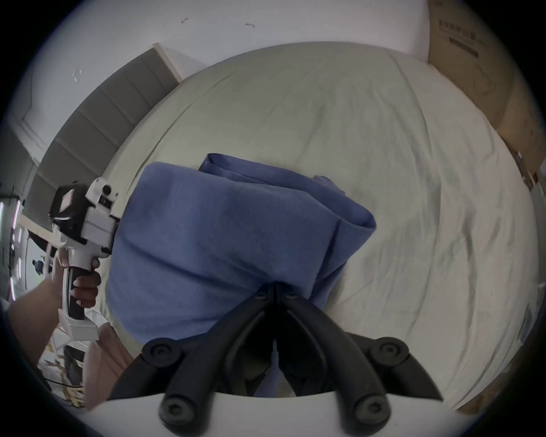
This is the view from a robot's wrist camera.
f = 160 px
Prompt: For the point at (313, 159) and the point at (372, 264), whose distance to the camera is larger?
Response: The point at (313, 159) sits farther back.

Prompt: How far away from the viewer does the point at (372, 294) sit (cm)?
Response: 9.4 cm, roughly.

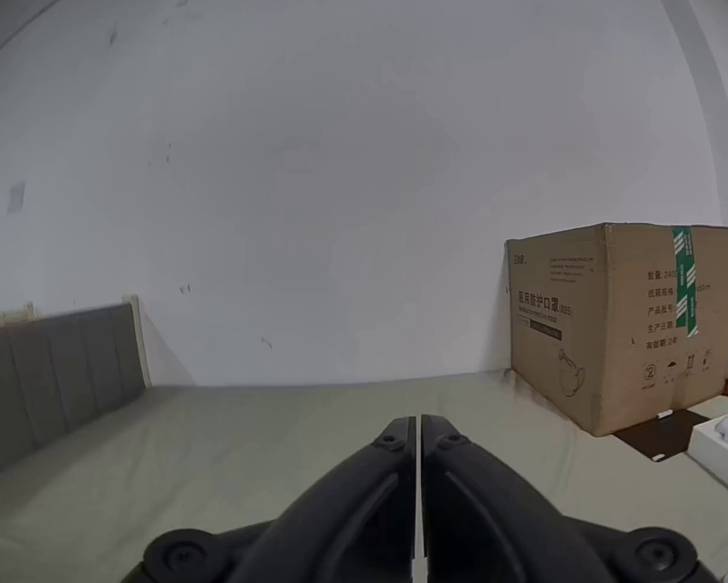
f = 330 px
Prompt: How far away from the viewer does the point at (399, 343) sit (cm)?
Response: 120.9 cm, roughly.

